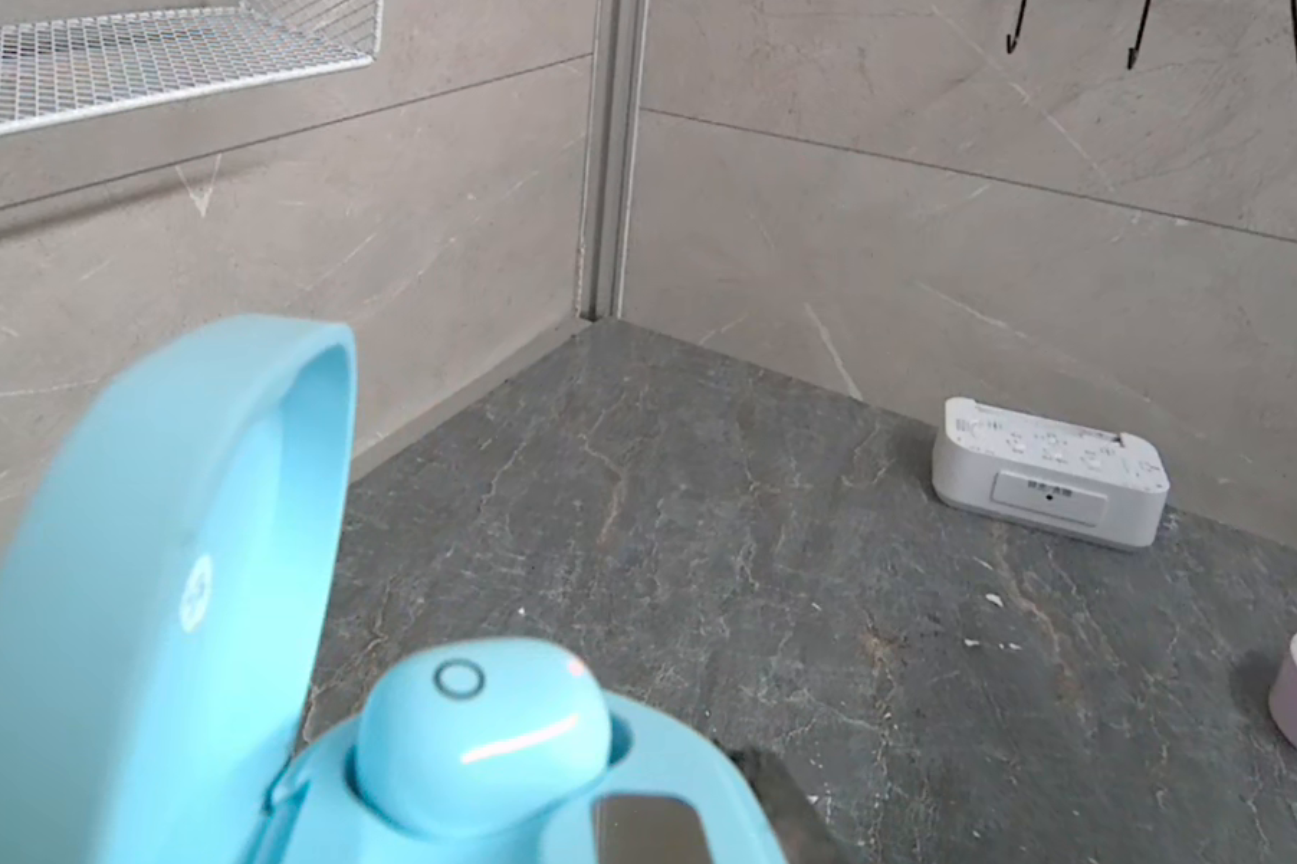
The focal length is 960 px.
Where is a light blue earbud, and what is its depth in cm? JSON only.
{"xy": [483, 738], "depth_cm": 7.9}
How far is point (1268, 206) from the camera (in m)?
0.667
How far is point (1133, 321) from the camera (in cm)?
73.4
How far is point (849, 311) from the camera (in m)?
0.858
